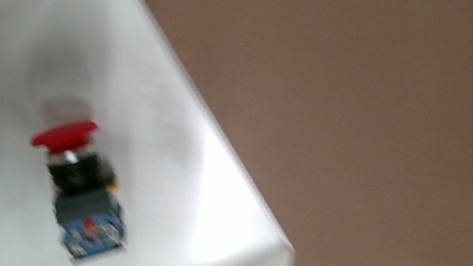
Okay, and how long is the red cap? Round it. 0.04 m
